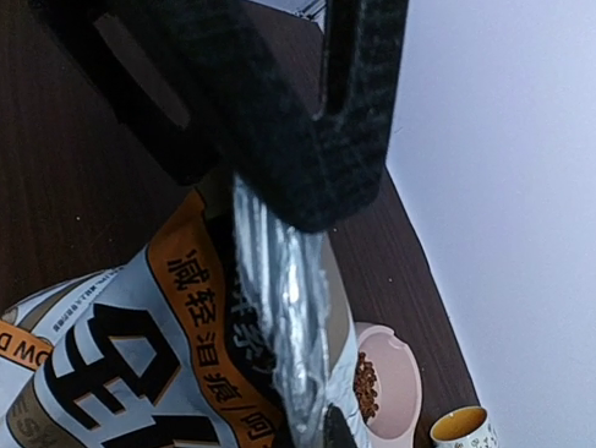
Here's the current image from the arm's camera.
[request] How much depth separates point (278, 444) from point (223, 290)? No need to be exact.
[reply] Roughly 3 cm.
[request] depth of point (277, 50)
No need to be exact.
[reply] Roughly 61 cm.
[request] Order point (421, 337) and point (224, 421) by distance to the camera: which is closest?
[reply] Point (224, 421).
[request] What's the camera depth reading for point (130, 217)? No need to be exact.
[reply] Roughly 34 cm.
